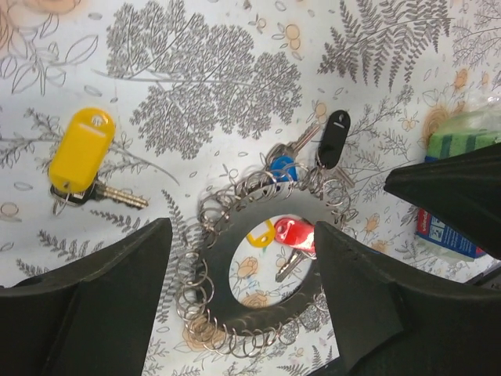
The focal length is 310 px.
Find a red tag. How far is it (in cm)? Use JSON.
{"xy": [293, 233], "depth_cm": 25.2}
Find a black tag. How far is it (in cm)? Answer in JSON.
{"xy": [334, 136], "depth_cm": 24.6}
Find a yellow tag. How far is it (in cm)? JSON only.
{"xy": [79, 157], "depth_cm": 16.5}
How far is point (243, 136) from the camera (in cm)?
21.3
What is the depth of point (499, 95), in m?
0.347
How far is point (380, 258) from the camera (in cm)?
9.6
